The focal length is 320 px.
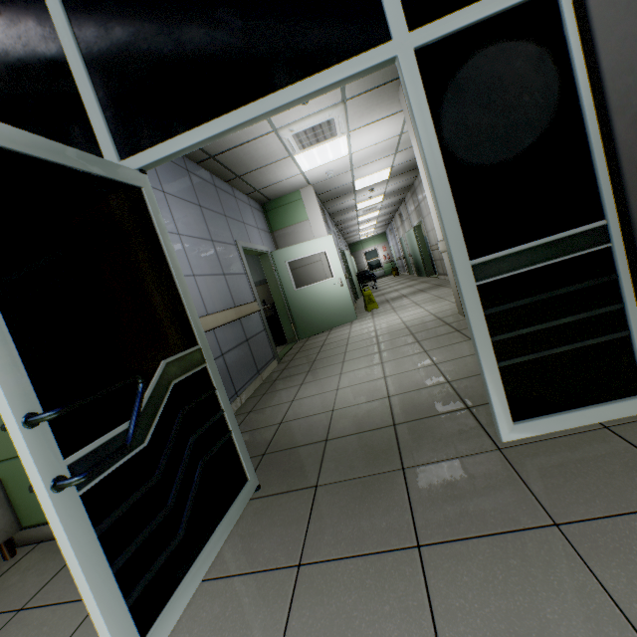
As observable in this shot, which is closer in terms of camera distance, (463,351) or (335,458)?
(335,458)

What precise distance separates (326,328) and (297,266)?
172cm

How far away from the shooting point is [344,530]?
4.73ft

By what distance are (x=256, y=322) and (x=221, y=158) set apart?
251cm

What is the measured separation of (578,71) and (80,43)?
247 cm

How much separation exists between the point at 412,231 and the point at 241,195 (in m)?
8.36

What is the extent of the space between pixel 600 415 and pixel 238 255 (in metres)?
4.77

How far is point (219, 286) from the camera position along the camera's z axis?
4.22 meters

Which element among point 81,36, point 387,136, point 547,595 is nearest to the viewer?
point 547,595

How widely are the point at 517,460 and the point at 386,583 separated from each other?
33.5 inches

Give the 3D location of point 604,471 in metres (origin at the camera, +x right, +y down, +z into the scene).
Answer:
(1.18, 0.63, 1.31)

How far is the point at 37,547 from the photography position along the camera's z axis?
2117mm

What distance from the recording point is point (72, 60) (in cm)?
170

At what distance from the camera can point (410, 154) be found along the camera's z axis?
293 inches

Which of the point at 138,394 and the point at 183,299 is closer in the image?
the point at 138,394

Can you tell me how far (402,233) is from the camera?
16.2 meters

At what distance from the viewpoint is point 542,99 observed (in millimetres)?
1453

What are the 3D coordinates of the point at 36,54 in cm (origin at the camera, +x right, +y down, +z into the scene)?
(-155, -145, 175)

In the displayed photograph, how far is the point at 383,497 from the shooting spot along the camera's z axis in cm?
157

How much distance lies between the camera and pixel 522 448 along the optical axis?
1595mm

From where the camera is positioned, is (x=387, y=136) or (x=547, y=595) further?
(x=387, y=136)

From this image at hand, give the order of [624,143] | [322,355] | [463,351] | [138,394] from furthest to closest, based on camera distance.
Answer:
[322,355]
[463,351]
[624,143]
[138,394]

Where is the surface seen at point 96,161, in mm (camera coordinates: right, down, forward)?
(-1040, -733, 1489)
